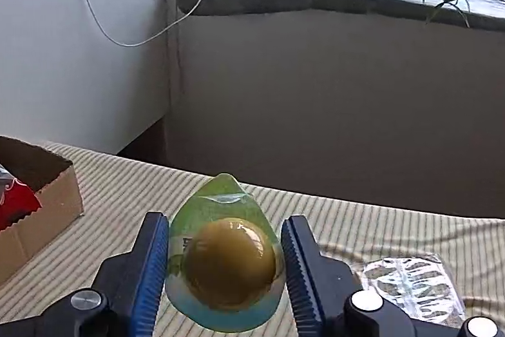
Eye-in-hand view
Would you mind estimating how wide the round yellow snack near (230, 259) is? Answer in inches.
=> about 0.9 in
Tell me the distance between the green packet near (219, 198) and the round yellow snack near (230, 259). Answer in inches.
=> about 1.0 in
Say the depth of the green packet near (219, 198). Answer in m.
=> about 0.115 m
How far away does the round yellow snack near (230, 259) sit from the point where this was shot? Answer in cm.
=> about 9.3 cm
